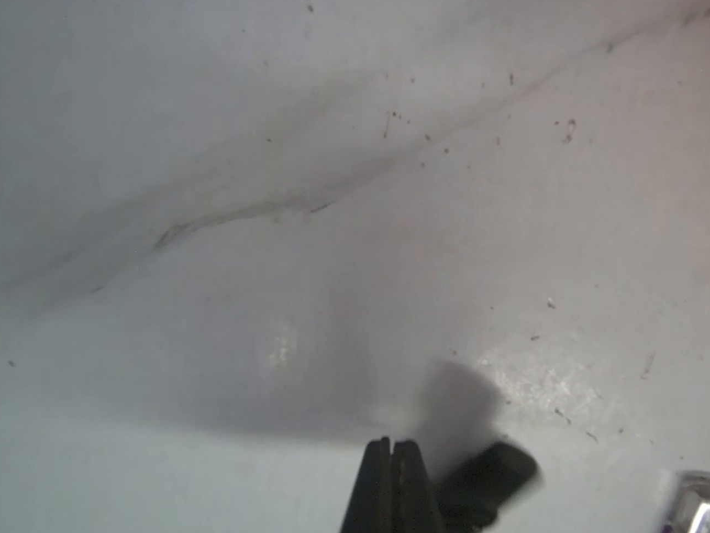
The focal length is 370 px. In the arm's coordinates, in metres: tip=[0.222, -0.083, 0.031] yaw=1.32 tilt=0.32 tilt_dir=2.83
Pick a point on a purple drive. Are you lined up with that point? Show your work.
Purple drive: at (700, 531)
Spot straight below the gripper: (396, 420)
Offset right in the picture ~ 0.092 m
Offset up in the picture ~ -0.031 m
Picture right, in the arm's axes = (cos(yaw), sin(yaw)) = (cos(1.32), sin(1.32)) = (0.248, 0.969)
Picture up, in the arm's axes = (-sin(yaw), cos(yaw)) = (-0.969, 0.248)
Move = offset right * picture right + offset up * picture up = 0.092 * (0.248, 0.969) + (-0.031) * (-0.969, 0.248) = (0.053, 0.081) m
New position = tip + move = (0.222, -0.083) + (0.053, 0.081) = (0.275, -0.002) m
Distance to move = sqrt(0.053**2 + 0.081**2) = 0.097 m
Lined up (within 0.02 m)? 0.097 >= 0.02, so no
